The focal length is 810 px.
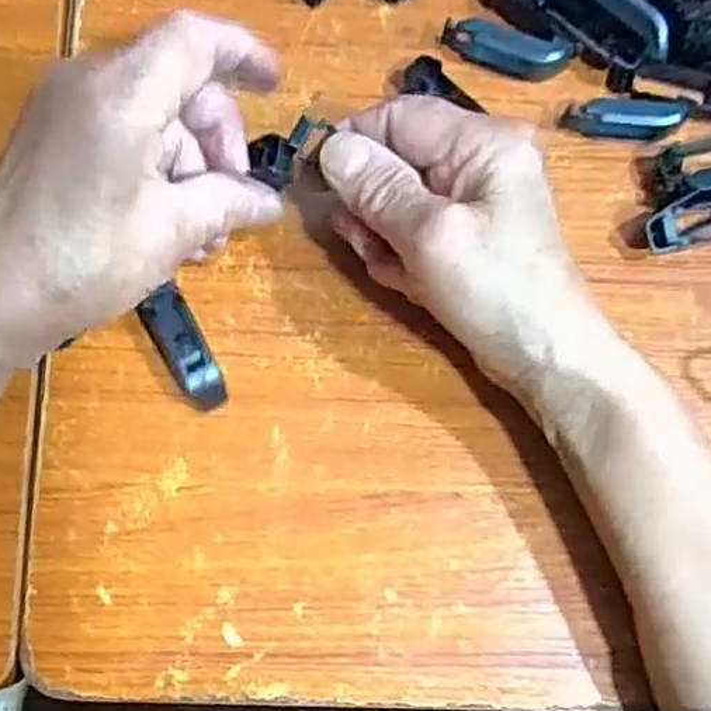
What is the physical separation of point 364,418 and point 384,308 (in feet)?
0.160

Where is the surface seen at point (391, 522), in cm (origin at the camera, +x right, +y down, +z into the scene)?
(1.4, 6.8, 32.3)

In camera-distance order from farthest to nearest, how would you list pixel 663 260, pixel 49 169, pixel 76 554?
pixel 663 260, pixel 76 554, pixel 49 169

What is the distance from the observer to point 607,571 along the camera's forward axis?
1.051ft

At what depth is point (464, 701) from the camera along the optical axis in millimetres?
305

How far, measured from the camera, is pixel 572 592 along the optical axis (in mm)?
321

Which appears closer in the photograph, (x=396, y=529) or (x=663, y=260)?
(x=396, y=529)

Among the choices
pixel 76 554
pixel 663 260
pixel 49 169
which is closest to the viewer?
pixel 49 169

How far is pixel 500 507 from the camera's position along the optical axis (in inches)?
12.97

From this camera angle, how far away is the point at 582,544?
1.069ft

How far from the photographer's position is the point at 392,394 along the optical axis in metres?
0.339

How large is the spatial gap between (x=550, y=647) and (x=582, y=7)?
27.0 centimetres

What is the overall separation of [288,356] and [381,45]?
152 mm

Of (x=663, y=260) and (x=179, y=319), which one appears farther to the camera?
(x=663, y=260)

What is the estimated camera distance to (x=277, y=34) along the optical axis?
38.8cm

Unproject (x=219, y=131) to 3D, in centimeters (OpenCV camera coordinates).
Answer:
(-5.2, -8.2, 32.1)

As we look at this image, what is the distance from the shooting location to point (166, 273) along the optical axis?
0.966 ft

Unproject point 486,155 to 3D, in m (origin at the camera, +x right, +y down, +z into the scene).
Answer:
(0.044, -0.065, 0.292)

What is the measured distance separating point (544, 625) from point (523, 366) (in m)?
0.108

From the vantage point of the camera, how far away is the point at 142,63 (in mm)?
270

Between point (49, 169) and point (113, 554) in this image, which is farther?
point (113, 554)

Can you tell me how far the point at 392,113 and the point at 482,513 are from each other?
0.514 ft

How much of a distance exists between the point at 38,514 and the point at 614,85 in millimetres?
313
